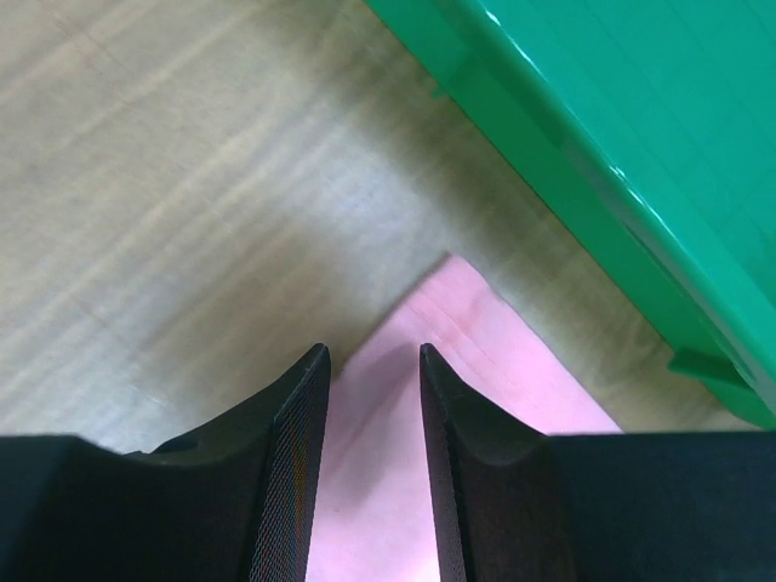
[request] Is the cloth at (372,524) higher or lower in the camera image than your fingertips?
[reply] Lower.
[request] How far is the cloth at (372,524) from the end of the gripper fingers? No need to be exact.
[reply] ~6 cm.
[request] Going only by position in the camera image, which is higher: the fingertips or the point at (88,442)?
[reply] The fingertips.
